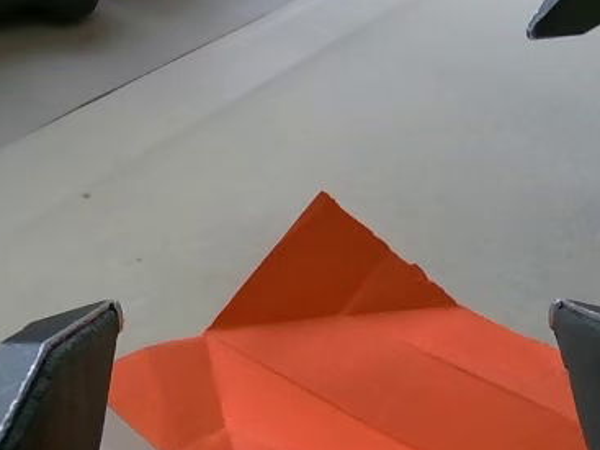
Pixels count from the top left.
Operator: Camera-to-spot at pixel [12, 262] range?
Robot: 26.0 cm.
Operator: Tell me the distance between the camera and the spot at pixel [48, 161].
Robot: 31.4 cm.
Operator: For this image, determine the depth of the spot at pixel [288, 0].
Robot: 48.8 cm.
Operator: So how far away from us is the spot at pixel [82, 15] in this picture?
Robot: 42.7 cm.
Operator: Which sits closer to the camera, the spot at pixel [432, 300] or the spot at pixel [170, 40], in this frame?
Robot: The spot at pixel [432, 300].
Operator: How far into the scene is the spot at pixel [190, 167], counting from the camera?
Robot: 32.0 cm.
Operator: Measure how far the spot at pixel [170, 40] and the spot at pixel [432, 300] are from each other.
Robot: 26.3 cm.
